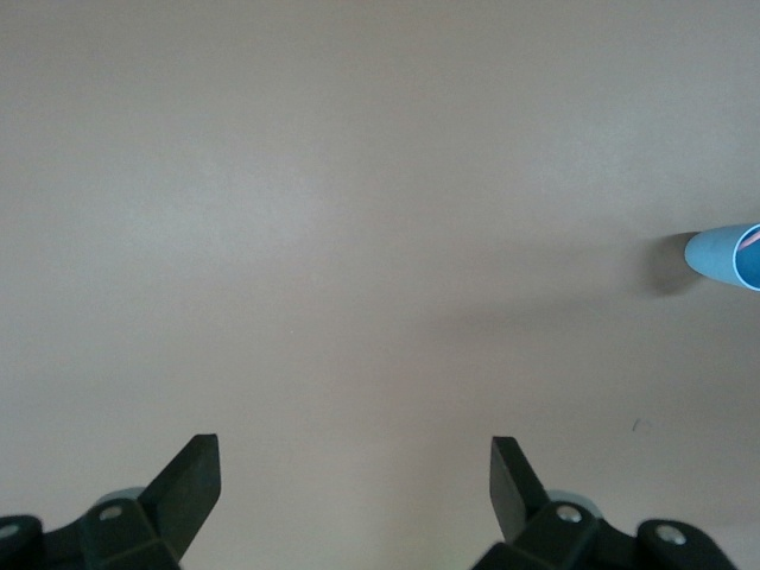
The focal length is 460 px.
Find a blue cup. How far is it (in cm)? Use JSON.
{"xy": [719, 254], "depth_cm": 54.4}
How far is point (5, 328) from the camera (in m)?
0.626
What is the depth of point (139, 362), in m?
0.633
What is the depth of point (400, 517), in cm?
66.5
